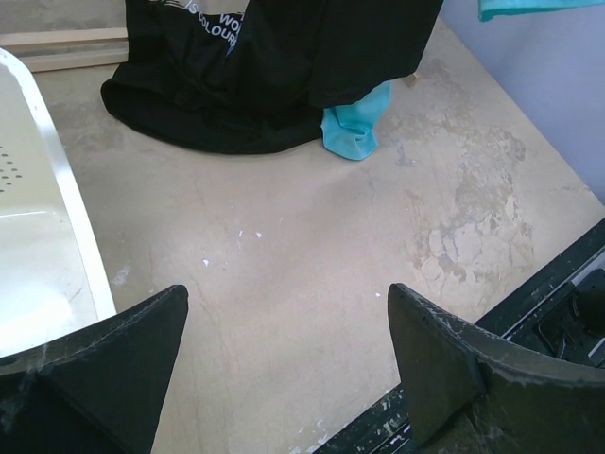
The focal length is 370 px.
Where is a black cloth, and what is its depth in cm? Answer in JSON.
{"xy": [194, 90], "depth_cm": 48.9}
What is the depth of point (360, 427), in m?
0.39
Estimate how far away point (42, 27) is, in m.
0.49
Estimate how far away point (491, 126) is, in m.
0.69
